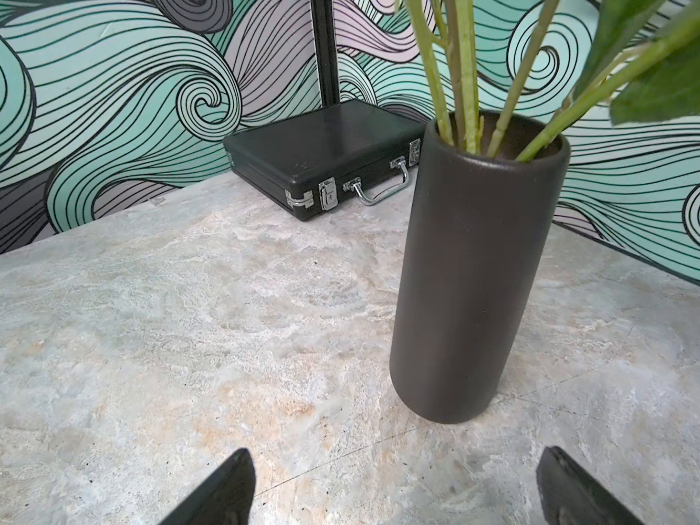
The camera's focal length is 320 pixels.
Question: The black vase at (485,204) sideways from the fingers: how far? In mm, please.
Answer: Right by 44 millimeters

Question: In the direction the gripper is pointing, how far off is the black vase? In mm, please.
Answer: Approximately 90 millimeters

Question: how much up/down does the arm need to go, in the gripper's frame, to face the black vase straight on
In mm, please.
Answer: Up by 51 millimeters

